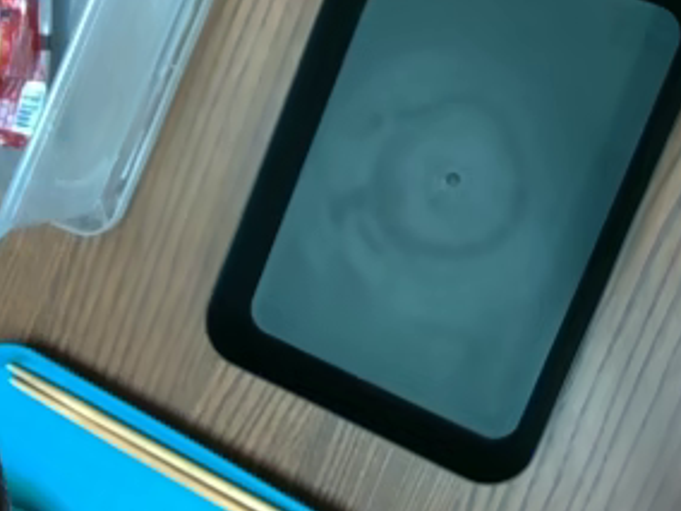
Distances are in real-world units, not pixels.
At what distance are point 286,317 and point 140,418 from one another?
11.1 centimetres

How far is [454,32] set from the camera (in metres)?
0.418

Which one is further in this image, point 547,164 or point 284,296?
point 284,296

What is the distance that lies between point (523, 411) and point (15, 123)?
1.109 ft

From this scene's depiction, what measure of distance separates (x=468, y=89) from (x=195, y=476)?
0.277 meters

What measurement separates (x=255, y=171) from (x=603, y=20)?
21.2 centimetres

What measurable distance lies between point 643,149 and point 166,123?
275 millimetres

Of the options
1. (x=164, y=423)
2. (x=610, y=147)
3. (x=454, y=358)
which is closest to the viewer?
(x=610, y=147)

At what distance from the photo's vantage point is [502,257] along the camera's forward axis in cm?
42.3

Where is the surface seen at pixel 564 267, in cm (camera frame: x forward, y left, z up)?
(41.4, -12.0, -0.6)

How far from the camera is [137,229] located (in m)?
0.483

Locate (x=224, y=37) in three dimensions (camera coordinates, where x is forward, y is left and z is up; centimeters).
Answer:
(45.6, 6.9, 13.0)

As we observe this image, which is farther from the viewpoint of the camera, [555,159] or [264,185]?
[264,185]

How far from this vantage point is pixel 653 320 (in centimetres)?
40.6

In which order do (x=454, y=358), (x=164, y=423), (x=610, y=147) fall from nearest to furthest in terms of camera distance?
(x=610, y=147)
(x=454, y=358)
(x=164, y=423)

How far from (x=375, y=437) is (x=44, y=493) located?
221 mm

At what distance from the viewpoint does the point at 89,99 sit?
406 mm

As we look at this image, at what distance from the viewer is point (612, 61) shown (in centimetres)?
39.7

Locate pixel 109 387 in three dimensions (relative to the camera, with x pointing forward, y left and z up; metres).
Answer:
(0.498, 0.143, -0.081)

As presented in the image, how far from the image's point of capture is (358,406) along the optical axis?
45.3cm

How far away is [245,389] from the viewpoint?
18.62 inches

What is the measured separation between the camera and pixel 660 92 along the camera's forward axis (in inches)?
15.39
